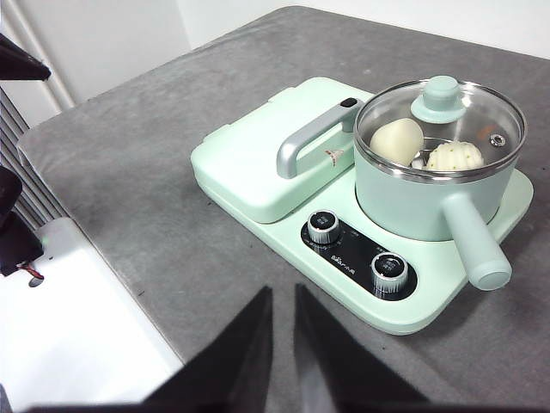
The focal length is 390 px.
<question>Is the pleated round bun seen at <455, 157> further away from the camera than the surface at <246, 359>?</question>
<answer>yes</answer>
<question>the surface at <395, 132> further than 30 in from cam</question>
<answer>no</answer>
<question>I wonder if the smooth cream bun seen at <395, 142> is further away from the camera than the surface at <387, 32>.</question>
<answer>no</answer>
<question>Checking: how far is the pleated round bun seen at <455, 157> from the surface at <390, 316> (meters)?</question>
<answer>Around 0.16 m.</answer>
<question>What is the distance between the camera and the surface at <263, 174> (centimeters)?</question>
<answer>It's about 45 cm away.</answer>
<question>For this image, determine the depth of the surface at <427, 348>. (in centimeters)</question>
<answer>The camera is 37 cm from the surface at <427, 348>.</answer>
